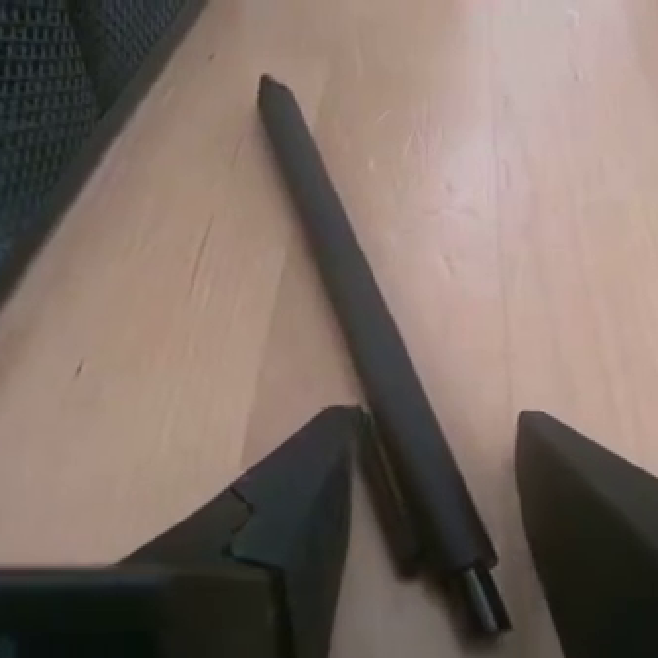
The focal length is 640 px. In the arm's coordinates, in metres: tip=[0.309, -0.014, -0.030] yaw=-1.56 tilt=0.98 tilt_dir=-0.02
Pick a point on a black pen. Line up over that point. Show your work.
Black pen: at (425, 501)
Spot straight below the gripper: (437, 461)
Error right in the picture: about -0.004 m
Error up in the picture: about -0.012 m
Picture right, in the arm's axes = (cos(yaw), sin(yaw)) = (cos(-1.56), sin(-1.56)) = (0.011, -1.000)
Picture up, in the arm's axes = (-sin(yaw), cos(yaw)) = (1.000, 0.011)
Move = error right * picture right + error up * picture up = -0.004 * (0.011, -1.000) + (-0.012) * (1.000, 0.011) = (-0.012, 0.004) m
Goal = tip + move = (0.309, -0.014) + (-0.012, 0.004) = (0.297, -0.010) m
Distance to move = sqrt((-0.012)^2 + 0.004^2) = 0.013 m
Lined up to begin with (within 0.02 m)? 0.013 < 0.02, so yes
